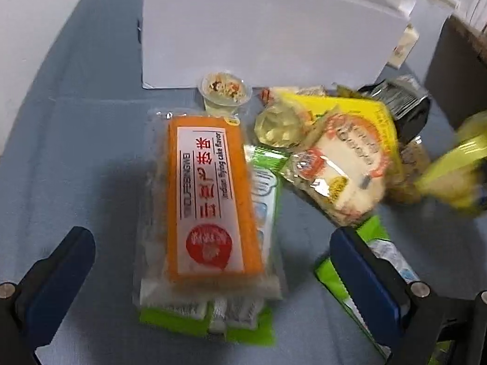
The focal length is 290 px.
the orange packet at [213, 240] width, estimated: 5.2 centimetres.
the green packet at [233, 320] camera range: 14.7 centimetres.
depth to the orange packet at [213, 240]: 15.6 centimetres.
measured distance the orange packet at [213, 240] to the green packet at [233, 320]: 5.2 centimetres.
